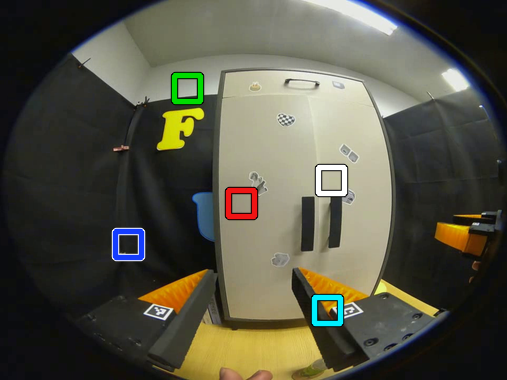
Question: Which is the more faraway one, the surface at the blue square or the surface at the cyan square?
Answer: The surface at the blue square

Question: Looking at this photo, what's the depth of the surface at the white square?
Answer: 410 mm

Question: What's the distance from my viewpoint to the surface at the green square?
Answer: 955 mm

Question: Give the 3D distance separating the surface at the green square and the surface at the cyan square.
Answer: 1390 mm

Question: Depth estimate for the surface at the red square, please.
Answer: 427 mm

